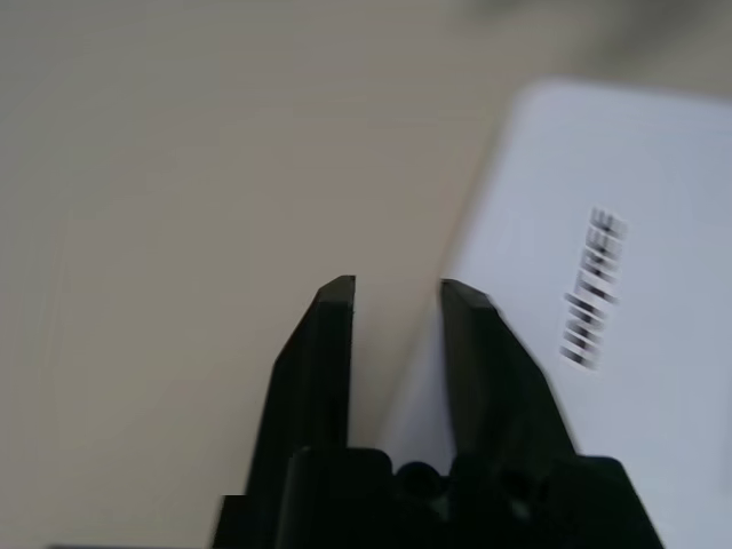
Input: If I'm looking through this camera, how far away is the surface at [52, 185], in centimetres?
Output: 26.0 centimetres.
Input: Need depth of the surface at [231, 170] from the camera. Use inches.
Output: 9.2 inches.
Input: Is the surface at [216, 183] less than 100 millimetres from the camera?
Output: No.
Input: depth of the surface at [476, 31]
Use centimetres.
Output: 25.2 centimetres.
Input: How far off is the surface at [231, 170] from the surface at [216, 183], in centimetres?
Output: 1.0 centimetres.
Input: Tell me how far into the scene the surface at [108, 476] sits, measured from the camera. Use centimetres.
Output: 16.3 centimetres.
